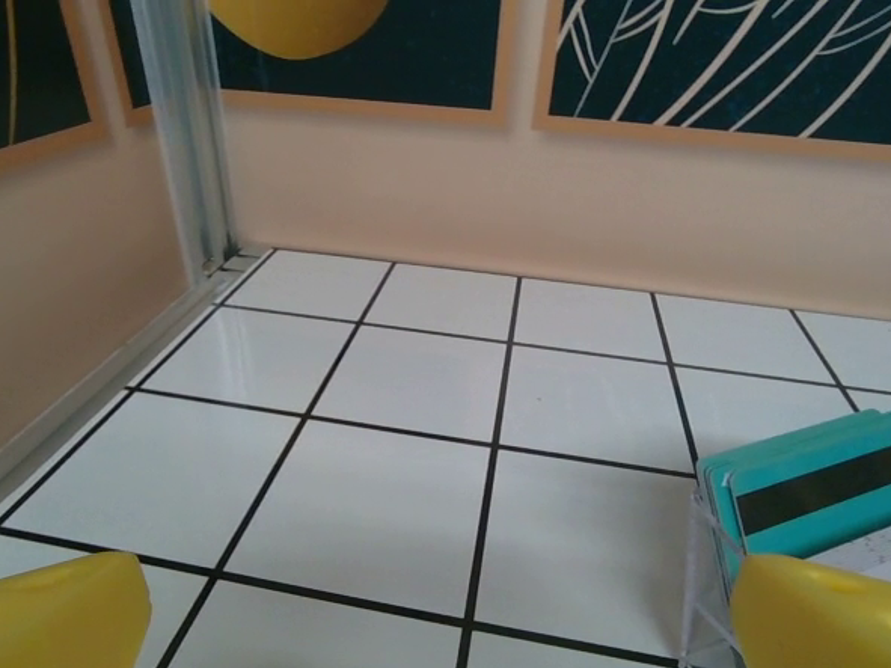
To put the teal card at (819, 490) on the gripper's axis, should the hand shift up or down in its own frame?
Down
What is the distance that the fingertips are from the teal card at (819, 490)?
Approximately 6 inches
